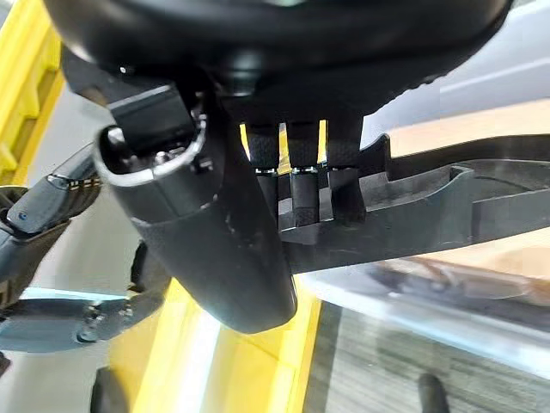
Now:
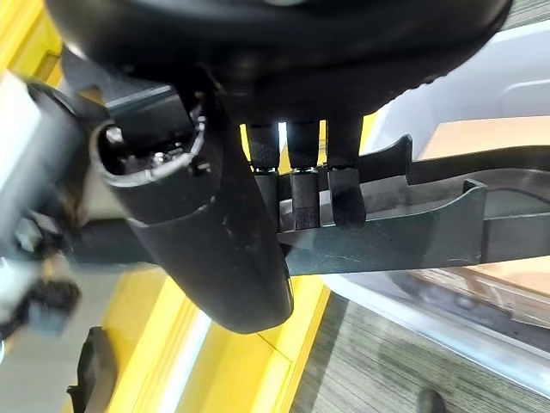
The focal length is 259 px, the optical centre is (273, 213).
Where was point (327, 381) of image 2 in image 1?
[334, 384]
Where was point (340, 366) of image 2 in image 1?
[344, 368]
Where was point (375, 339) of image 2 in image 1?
[372, 335]
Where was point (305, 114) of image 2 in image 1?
on the gripper
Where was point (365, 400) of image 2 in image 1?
[372, 396]
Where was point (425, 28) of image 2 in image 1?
on the gripper
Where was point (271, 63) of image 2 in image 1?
on the gripper
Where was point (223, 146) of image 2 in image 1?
on the gripper
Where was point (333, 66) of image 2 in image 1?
on the gripper
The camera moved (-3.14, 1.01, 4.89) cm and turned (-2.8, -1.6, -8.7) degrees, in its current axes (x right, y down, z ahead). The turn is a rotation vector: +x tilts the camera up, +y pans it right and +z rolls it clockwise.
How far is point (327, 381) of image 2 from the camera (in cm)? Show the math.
In image 1: (334, 384)
Lens distortion: small
Without the rotation = (334, 384) rotated by (2.8, 1.6, 8.7) degrees = (315, 375)
Disparity in x = 315 - 327 = -12 px
Pixels from centre = 315 - 273 = 42 px
Depth = (focal length * move right - pixels from centre * move ahead) / disparity = (259 * (-3.14) - 42 * 4.89) / (-12) = (-813.26 - 205.38) / (-12) = -1018.64 / (-12) = 84.9 cm
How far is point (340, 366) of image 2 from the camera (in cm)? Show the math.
In image 1: (344, 368)
Lens distortion: small
Without the rotation = (344, 368) rotated by (2.8, 1.6, 8.7) degrees = (327, 361)
Disparity in x = 327 - 340 = -13 px
Pixels from centre = 327 - 273 = 54 px
Depth = (focal length * move right - pixels from centre * move ahead) / disparity = (259 * (-3.14) - 54 * 4.89) / (-13) = (-813.26 - 264.06) / (-13) = -1077.32 / (-13) = 82.9 cm
